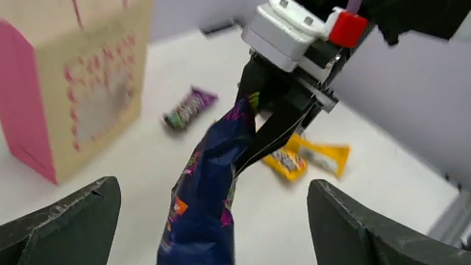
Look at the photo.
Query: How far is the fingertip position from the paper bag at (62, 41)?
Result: 368 millimeters.
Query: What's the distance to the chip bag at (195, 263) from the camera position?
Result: 287 millimeters.
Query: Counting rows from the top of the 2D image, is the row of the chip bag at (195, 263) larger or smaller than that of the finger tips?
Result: Larger.
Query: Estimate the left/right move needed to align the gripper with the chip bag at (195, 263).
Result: Left 18 millimeters.
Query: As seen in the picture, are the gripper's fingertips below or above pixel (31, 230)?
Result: Above.
